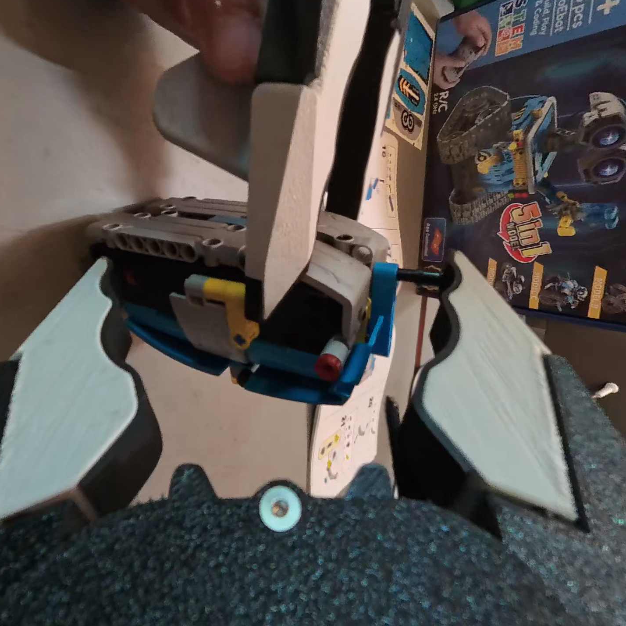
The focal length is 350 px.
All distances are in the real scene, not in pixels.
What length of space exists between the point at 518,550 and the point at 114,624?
0.05 meters

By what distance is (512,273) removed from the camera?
393 mm

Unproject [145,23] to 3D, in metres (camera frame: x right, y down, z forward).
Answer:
(-0.081, -0.141, 0.152)

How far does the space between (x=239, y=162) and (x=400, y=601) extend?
0.10 metres

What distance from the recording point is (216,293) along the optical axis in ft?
0.37

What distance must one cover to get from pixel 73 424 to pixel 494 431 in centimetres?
8.0

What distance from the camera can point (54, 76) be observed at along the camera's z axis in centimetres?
12.9

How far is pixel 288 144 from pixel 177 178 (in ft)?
0.42

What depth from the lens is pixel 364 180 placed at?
0.14 meters

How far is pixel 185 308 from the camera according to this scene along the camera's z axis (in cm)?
12.4

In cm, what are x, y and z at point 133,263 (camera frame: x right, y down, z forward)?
(-7.4, -2.2, 13.8)

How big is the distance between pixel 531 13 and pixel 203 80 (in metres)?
0.41

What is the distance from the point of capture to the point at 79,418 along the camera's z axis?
6.7 centimetres

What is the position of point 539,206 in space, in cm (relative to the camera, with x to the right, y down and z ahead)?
(22.3, -11.0, 36.4)

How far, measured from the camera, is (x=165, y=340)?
0.491ft

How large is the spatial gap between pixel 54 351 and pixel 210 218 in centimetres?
8.7

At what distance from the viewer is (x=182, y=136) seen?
97 mm

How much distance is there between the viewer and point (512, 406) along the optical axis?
0.08 metres
